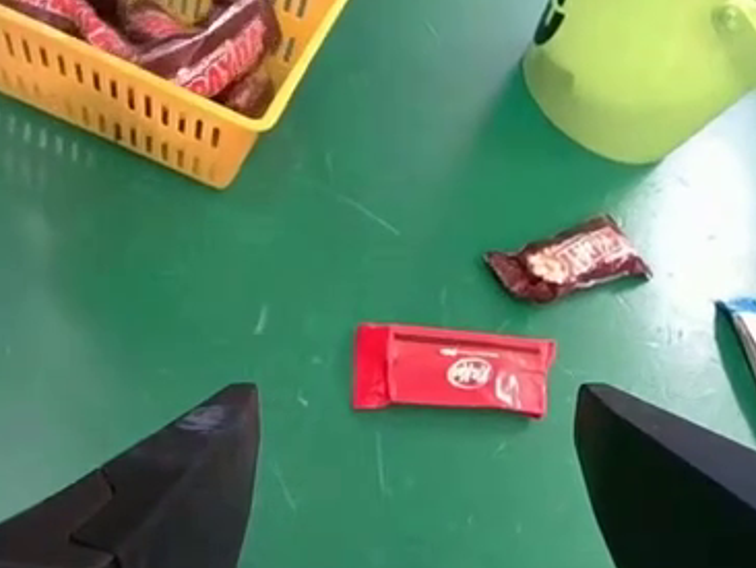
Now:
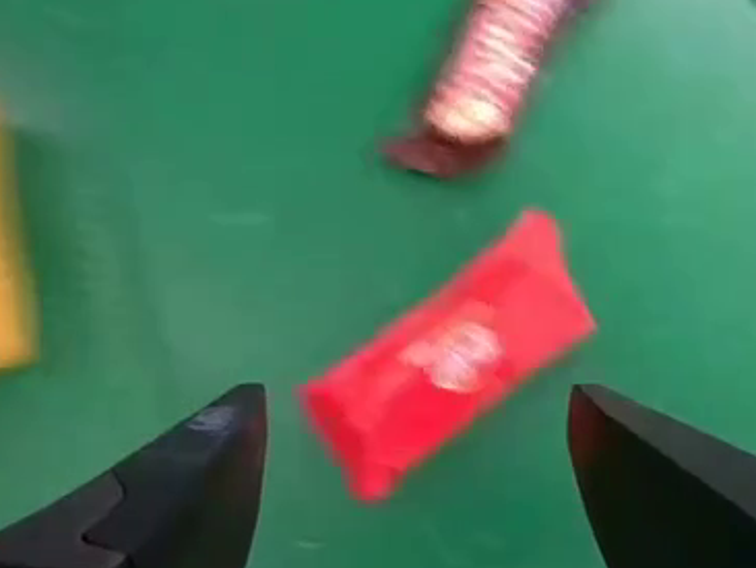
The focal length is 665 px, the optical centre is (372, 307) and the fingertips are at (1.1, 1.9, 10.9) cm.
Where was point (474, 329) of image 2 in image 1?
[486, 365]
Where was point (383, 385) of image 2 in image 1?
[417, 350]
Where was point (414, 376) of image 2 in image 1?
[437, 360]
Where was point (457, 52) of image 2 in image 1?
[562, 243]
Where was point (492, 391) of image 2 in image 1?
[475, 400]
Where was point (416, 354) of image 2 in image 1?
[446, 352]
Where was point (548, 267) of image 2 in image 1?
[542, 369]
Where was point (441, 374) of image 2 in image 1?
[453, 371]
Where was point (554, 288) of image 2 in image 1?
[539, 380]
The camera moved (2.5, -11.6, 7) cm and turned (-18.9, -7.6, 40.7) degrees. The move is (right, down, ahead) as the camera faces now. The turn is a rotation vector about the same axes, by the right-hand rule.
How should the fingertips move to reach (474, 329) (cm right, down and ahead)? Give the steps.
In image 1: (486, 365)
Lens distortion: small
Without the rotation = (486, 365) rotated by (18.9, 7.6, -40.7) degrees = (512, 30)
Parallax in y = 30 - 329 = -299 px
Pixels from centre = 30 - 307 = -277 px
Depth = (focal length * move down - pixels from centre * move ahead) / parallax = (665 * (-11.6) - (-277) * 7) / (-299) = (-7714 - (-1939)) / (-299) = -5775 / (-299) = 19.3 cm
Right of the camera = (x - centre x) * depth / focal length = (474 - 372) * 19.3 / 665 = 3.0 cm
Down from the camera = (y - centre y) * depth / focal length = (329 - 307) * 19.3 / 665 = 0.6 cm
Offset = (right, down, depth) - fingertips = (3.0, 0.6, 19.3) - (1.1, 1.9, 10.9) = (1.9, -1.3, 8.4) cm
Would closing now pinch that exact spot? no
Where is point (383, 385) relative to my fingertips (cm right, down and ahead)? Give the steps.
In image 1: (417, 350)
Lens distortion: small
Without the rotation = (417, 350) rotated by (18.9, 7.6, -40.7) degrees = (444, 69)
Parallax in y = 69 - 385 = -316 px
Pixels from centre = 69 - 307 = -238 px
Depth = (focal length * move down - pixels from centre * move ahead) / parallax = (665 * (-11.6) - (-238) * 7) / (-316) = (-7714 - (-1666)) / (-316) = -6048 / (-316) = 19.1 cm
Right of the camera = (x - centre x) * depth / focal length = (383 - 372) * 19.1 / 665 = 0.3 cm
Down from the camera = (y - centre y) * depth / focal length = (385 - 307) * 19.1 / 665 = 2.2 cm
Offset = (right, down, depth) - fingertips = (0.3, 2.2, 19.1) - (1.1, 1.9, 10.9) = (-0.8, 0.3, 8.2) cm
Would closing now pinch that exact spot? no
